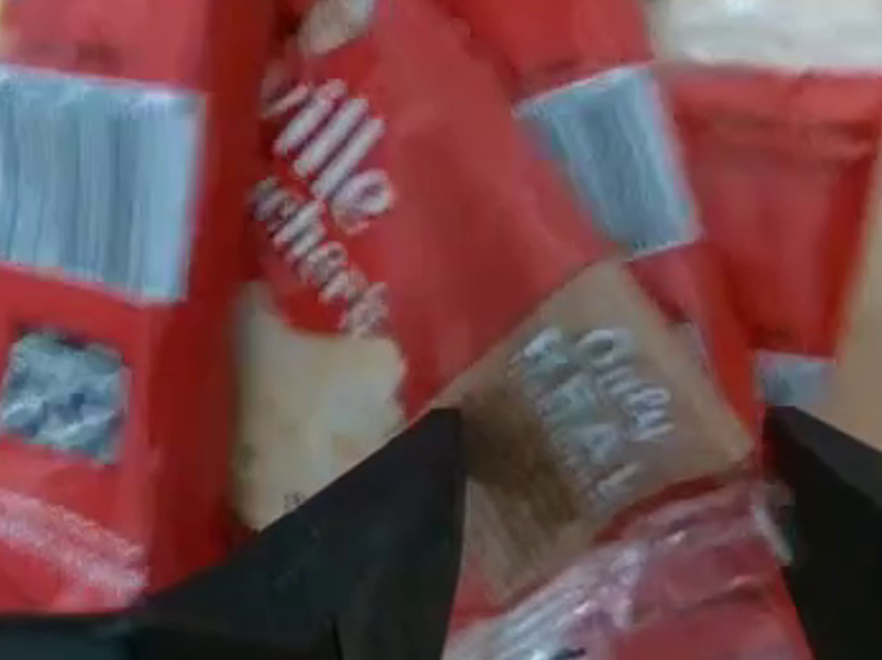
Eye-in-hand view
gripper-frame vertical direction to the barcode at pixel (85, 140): up
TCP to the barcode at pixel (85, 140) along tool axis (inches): 0.5
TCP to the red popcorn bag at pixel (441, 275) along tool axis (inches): 0.2
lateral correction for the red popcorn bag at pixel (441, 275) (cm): left: 2.4
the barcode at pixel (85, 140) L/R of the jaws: left
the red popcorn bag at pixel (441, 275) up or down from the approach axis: up
